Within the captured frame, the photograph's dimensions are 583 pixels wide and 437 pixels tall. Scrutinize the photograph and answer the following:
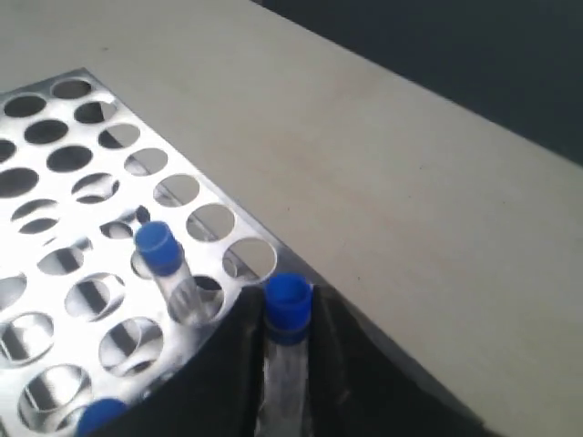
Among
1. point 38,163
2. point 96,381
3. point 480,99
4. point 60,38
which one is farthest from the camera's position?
point 60,38

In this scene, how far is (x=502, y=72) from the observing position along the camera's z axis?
406 mm

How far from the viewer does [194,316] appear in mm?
163

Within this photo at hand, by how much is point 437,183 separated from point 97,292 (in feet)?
0.839

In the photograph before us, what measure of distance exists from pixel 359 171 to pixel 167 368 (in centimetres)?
23.3

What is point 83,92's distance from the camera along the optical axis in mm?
259

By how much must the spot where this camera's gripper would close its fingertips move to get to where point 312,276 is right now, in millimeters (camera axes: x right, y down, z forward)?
(9, -2, 53)

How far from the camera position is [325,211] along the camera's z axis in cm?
31.6

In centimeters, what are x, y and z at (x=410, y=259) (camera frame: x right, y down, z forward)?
(7.8, 3.8, 29.1)

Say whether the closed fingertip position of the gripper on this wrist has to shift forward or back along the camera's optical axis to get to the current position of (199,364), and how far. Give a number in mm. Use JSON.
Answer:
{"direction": "back", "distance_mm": 41}

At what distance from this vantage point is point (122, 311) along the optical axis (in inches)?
6.39

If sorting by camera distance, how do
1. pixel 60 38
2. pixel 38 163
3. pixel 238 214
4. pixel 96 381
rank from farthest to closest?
pixel 60 38 > pixel 38 163 > pixel 238 214 > pixel 96 381

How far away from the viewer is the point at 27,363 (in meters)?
0.148

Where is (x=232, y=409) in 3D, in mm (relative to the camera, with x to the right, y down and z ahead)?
(-8, 30, 65)

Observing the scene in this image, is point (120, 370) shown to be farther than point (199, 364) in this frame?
Yes

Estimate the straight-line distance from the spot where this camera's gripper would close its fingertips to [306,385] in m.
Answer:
0.022

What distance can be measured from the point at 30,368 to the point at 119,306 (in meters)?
0.032

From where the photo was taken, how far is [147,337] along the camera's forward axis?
165 millimetres

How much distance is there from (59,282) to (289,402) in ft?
0.327

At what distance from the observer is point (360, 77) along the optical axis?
44.5cm

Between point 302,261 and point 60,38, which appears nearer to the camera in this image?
point 302,261

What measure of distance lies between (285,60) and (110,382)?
1.244 ft

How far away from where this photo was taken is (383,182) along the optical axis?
0.340m

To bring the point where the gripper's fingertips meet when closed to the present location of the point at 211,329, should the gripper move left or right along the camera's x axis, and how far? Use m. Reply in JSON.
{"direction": "left", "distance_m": 0.027}

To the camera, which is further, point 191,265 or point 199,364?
point 191,265

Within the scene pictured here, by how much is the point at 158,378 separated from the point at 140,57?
378 millimetres

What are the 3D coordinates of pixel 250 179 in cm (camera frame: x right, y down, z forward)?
(-2.9, -1.5, 33.4)
